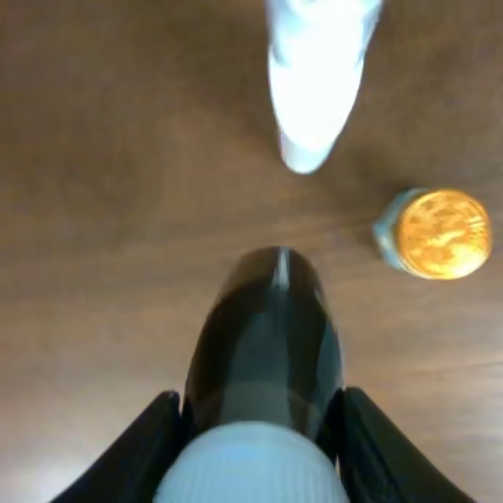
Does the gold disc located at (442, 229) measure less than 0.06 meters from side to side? Yep.
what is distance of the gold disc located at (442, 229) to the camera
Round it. 0.19 meters.
